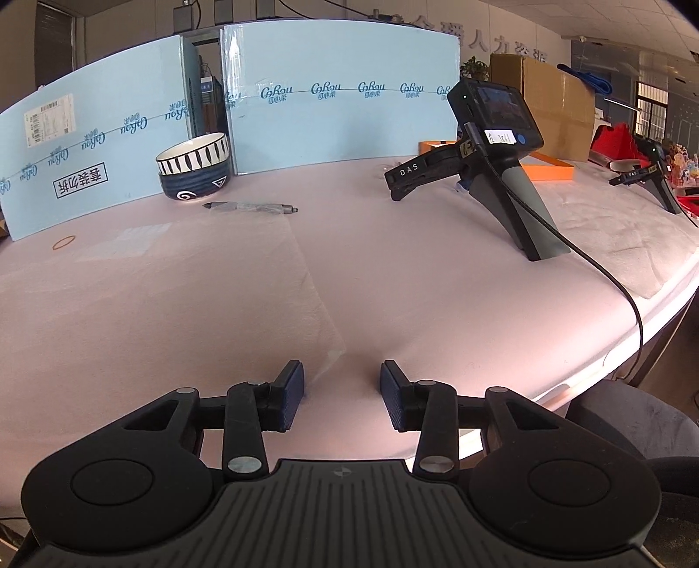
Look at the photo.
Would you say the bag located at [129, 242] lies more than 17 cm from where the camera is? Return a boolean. true
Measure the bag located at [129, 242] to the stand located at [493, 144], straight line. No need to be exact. 41 cm
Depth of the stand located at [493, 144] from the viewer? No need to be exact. 24 cm
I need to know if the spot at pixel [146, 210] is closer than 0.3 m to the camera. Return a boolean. false
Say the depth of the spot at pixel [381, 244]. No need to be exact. 30 cm
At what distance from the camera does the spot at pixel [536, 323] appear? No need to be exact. 20 cm
